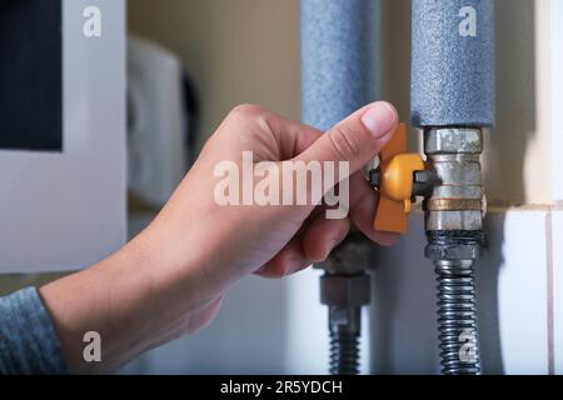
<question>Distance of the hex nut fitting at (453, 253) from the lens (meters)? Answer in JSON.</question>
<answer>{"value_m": 0.629}</answer>
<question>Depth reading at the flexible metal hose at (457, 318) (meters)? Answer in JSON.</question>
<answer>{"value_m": 0.628}</answer>
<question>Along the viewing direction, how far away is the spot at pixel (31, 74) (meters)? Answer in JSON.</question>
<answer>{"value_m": 0.727}</answer>
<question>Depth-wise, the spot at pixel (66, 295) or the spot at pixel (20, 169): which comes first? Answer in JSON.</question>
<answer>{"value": "spot at pixel (66, 295)"}</answer>
